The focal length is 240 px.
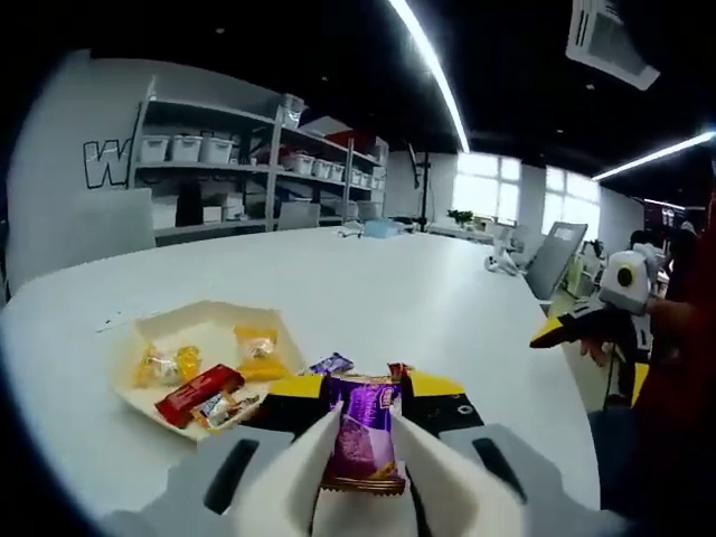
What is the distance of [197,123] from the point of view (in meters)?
1.594

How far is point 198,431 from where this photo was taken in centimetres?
10.6

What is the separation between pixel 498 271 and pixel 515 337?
494mm

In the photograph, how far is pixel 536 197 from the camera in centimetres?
415.7

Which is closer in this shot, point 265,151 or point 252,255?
point 252,255

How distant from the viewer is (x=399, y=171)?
5.163 metres

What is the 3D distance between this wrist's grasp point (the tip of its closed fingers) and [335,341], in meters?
0.160

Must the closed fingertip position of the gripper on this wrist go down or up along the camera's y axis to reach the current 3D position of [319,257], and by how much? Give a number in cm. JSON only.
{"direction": "up", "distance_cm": 8.5}

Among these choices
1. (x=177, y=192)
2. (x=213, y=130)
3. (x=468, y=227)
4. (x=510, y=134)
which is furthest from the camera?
(x=510, y=134)

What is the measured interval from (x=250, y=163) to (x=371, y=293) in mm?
2365

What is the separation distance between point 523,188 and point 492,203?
0.870m

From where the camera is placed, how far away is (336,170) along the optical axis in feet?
10.272

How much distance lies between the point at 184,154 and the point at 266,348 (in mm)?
2041

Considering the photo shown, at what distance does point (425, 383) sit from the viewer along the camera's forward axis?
87 millimetres

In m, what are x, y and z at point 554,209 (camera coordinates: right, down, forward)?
(4.354, -1.360, 3.944)

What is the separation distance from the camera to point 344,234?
1206mm

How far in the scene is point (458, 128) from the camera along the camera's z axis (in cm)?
329.6

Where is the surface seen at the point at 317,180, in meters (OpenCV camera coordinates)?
(-0.590, -1.137, 2.839)

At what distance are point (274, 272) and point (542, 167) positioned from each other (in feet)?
19.646

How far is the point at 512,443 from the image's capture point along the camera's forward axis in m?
0.045

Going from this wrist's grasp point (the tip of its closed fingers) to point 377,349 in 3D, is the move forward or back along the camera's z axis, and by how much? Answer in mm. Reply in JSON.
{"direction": "forward", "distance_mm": 145}

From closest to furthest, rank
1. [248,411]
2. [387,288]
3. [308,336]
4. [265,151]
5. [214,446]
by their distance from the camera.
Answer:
[214,446] → [248,411] → [308,336] → [387,288] → [265,151]

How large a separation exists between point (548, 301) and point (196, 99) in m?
3.200

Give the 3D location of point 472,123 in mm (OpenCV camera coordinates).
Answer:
(2068, -2755, 3490)

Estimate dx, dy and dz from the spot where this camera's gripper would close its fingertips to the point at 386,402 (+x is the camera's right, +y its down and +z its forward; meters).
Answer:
(0.014, 0.017, -0.018)

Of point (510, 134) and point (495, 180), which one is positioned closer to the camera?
point (510, 134)

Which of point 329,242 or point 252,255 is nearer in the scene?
point 252,255
